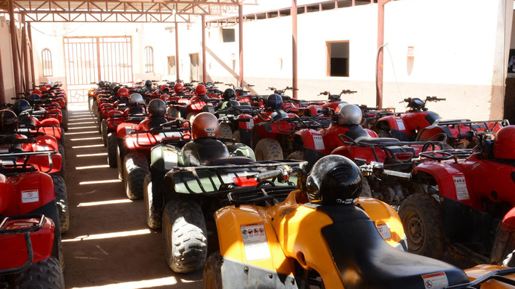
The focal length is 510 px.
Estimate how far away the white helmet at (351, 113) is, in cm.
668.4
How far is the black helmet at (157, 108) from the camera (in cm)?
801.6
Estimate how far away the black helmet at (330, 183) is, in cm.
242.8
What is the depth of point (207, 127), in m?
5.250
